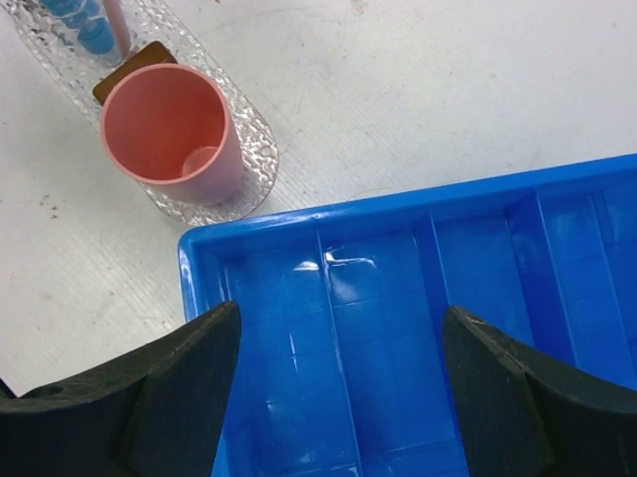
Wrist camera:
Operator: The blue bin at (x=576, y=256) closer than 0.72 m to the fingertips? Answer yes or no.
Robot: yes
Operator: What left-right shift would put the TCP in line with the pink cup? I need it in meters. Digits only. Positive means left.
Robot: 0.132
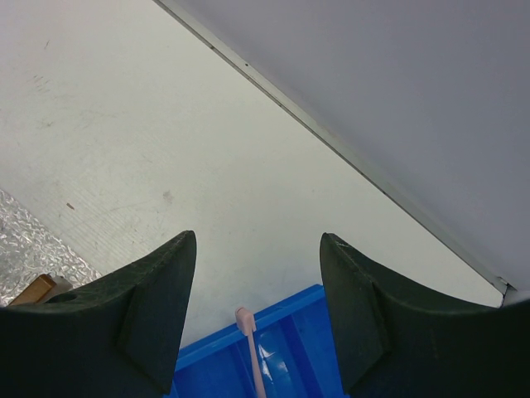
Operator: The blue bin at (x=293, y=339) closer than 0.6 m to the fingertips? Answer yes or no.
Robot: yes
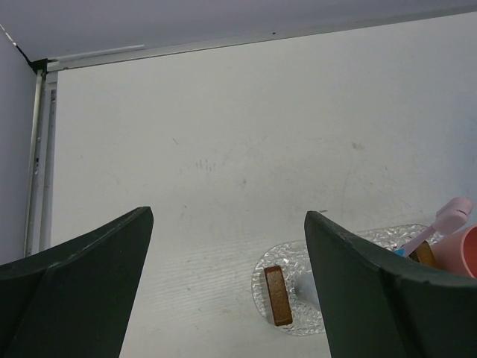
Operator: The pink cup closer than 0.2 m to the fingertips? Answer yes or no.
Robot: no
